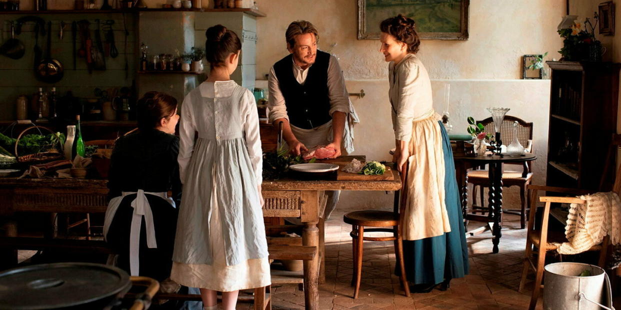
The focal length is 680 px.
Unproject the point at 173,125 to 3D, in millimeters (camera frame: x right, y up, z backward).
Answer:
(-711, 153, -3557)

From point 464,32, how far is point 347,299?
3.80 m

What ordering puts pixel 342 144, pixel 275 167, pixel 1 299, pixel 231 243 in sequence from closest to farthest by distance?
pixel 1 299
pixel 231 243
pixel 275 167
pixel 342 144

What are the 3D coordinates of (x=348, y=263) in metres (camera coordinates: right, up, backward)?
(0.29, -0.83, -5.25)

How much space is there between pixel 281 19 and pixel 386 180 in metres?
4.04

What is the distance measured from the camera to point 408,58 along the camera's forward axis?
423cm

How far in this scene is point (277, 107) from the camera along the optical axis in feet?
15.1

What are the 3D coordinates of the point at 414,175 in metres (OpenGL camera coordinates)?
(0.65, -0.13, -4.27)

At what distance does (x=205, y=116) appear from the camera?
3156 mm

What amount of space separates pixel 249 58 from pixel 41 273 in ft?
17.1

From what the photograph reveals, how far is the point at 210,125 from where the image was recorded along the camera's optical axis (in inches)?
124

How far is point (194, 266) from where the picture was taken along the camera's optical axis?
10.4ft

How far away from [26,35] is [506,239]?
5.58m

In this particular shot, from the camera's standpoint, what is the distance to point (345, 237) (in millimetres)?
6125

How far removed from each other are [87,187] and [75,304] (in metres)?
2.00

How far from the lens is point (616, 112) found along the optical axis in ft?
14.2

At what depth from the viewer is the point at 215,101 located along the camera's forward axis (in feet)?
10.3

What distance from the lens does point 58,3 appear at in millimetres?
7562

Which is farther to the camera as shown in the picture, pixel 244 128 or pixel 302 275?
pixel 302 275

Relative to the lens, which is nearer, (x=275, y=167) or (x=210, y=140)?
(x=210, y=140)

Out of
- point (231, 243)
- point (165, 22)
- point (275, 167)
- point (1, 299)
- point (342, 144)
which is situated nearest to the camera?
point (1, 299)

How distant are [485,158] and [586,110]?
3.87 feet
